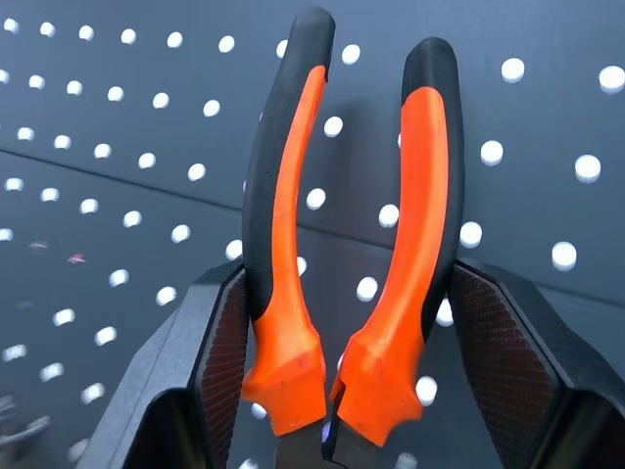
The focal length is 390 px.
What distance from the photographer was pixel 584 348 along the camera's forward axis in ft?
0.207

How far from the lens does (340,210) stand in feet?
0.433

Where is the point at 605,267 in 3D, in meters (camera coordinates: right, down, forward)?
(0.083, 0.009, 0.109)

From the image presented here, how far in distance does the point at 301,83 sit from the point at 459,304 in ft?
0.212

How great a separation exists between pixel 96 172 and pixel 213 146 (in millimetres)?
56

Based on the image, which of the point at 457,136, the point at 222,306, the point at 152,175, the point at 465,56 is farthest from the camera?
the point at 152,175

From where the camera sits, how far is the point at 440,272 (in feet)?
0.288

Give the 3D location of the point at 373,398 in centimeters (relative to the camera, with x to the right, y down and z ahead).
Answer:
(1.3, 3.5, 8.2)

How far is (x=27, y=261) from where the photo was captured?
0.166 meters

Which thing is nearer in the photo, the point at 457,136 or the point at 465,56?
the point at 457,136

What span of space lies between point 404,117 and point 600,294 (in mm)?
74

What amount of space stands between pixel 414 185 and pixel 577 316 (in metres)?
0.063

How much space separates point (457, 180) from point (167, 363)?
7.3 cm

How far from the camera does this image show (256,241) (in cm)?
8.7

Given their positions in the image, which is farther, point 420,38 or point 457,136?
point 420,38

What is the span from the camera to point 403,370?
83 millimetres

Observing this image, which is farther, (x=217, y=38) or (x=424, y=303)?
(x=217, y=38)

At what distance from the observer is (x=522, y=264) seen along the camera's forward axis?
0.114 meters

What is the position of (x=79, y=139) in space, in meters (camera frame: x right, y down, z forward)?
(-0.103, -0.042, 0.169)

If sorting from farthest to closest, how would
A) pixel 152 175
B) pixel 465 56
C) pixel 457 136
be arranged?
pixel 152 175
pixel 465 56
pixel 457 136

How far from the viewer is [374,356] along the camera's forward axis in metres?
0.082

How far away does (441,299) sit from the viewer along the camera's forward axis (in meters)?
0.090
